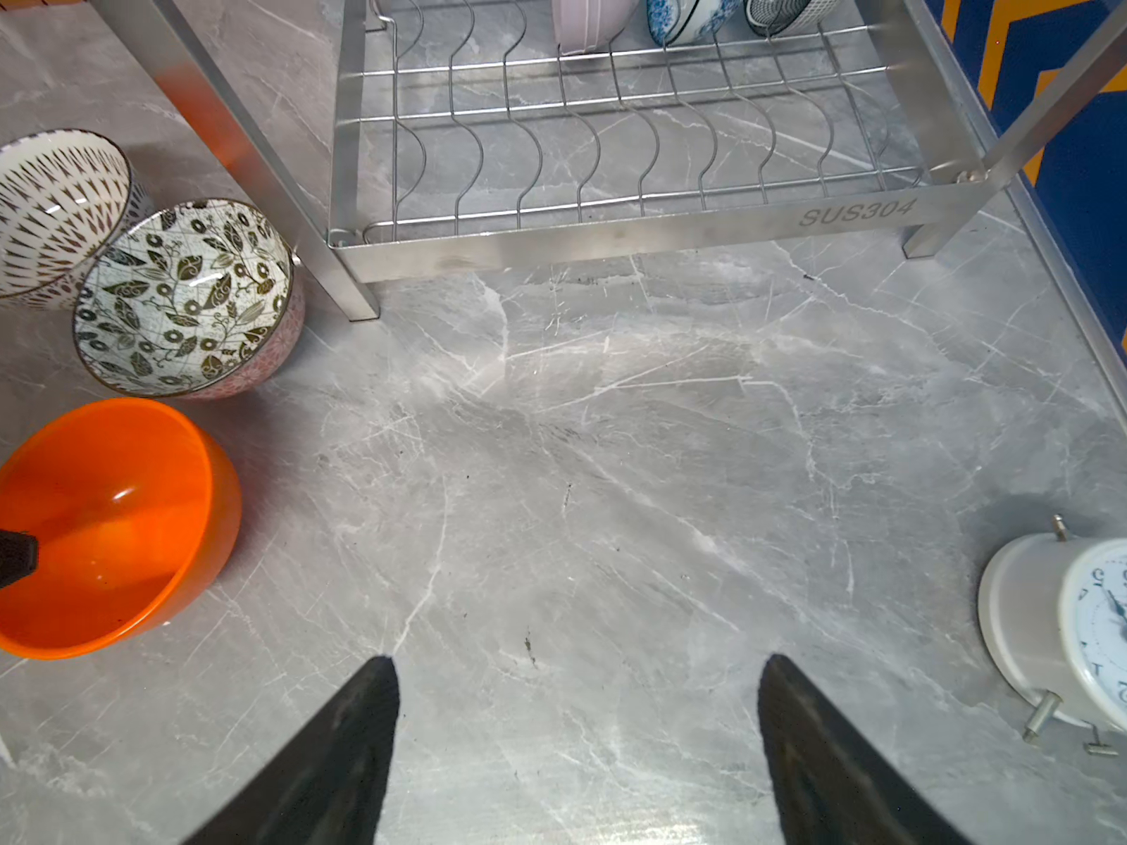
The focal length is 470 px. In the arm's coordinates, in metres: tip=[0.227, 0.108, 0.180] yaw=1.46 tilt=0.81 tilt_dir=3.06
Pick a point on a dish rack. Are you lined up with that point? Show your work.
Dish rack: at (511, 153)
Spot straight below the gripper: (593, 628)
Offset right in the picture: about -0.061 m
Offset up in the picture: about 0.309 m
Picture right, in the arm's axes = (cos(yaw), sin(yaw)) = (cos(1.46), sin(1.46)) = (0.111, 0.994)
Picture up, in the arm's axes = (-sin(yaw), cos(yaw)) = (-0.994, 0.111)
Move = offset right * picture right + offset up * picture up = -0.061 * (0.111, 0.994) + 0.309 * (-0.994, 0.111) = (-0.314, -0.026) m
Goal = tip + move = (0.227, 0.108) + (-0.314, -0.026) = (-0.087, 0.082) m
Length of the move = sqrt((-0.314)^2 + (-0.026)^2) = 0.315 m
Lined up (within 0.02 m)? 0.315 >= 0.02, so no
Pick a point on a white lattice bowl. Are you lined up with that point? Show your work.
White lattice bowl: at (27, 218)
Spot straight below the gripper: (593, 628)
Offset right in the picture: about -0.364 m
Offset up in the picture: about 0.227 m
Picture right, in the arm's axes = (cos(yaw), sin(yaw)) = (cos(1.46), sin(1.46)) = (0.111, 0.994)
Picture up, in the arm's axes = (-sin(yaw), cos(yaw)) = (-0.994, 0.111)
Move = offset right * picture right + offset up * picture up = -0.364 * (0.111, 0.994) + 0.227 * (-0.994, 0.111) = (-0.266, -0.337) m
Goal = tip + move = (0.227, 0.108) + (-0.266, -0.337) = (-0.039, -0.229) m
Length of the move = sqrt((-0.266)^2 + (-0.337)^2) = 0.429 m
Lined up (within 0.02 m)? 0.429 >= 0.02, so no
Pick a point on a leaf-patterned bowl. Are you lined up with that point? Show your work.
Leaf-patterned bowl: at (187, 321)
Spot straight below the gripper: (593, 628)
Offset right in the picture: about -0.253 m
Offset up in the picture: about 0.165 m
Picture right, in the arm's axes = (cos(yaw), sin(yaw)) = (cos(1.46), sin(1.46)) = (0.111, 0.994)
Picture up, in the arm's axes = (-sin(yaw), cos(yaw)) = (-0.994, 0.111)
Move = offset right * picture right + offset up * picture up = -0.253 * (0.111, 0.994) + 0.165 * (-0.994, 0.111) = (-0.192, -0.233) m
Goal = tip + move = (0.227, 0.108) + (-0.192, -0.233) = (0.035, -0.125) m
Length of the move = sqrt((-0.192)^2 + (-0.233)^2) = 0.302 m
Lined up (within 0.02 m)? 0.302 >= 0.02, so no
